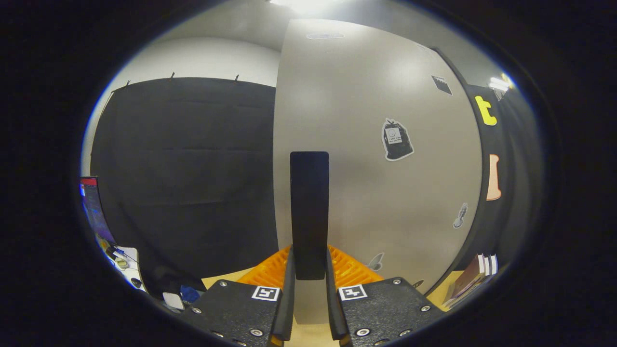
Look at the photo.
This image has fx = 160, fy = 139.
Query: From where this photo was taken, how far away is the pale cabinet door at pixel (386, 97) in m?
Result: Approximately 0.138 m
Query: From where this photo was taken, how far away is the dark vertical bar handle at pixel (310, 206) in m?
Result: Approximately 0.115 m
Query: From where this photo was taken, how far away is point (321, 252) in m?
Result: Approximately 0.117 m
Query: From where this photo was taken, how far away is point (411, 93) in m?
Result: Approximately 0.130 m
